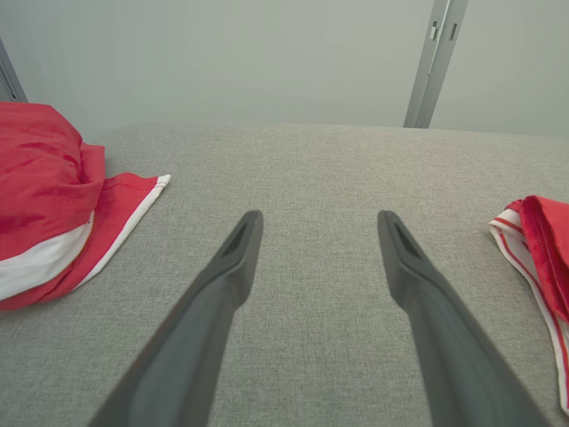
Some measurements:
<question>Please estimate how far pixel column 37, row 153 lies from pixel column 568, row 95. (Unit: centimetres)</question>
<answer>Around 108.4 centimetres.</answer>
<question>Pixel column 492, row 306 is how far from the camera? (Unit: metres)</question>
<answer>Around 0.195 metres.</answer>
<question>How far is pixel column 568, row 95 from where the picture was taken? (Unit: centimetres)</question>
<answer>Around 68.2 centimetres.</answer>
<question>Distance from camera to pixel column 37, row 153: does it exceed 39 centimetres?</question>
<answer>No.</answer>
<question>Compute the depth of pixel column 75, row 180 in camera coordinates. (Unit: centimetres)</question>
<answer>Around 23.5 centimetres.</answer>
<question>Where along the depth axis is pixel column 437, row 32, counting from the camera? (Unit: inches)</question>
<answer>Around 24.2 inches.</answer>
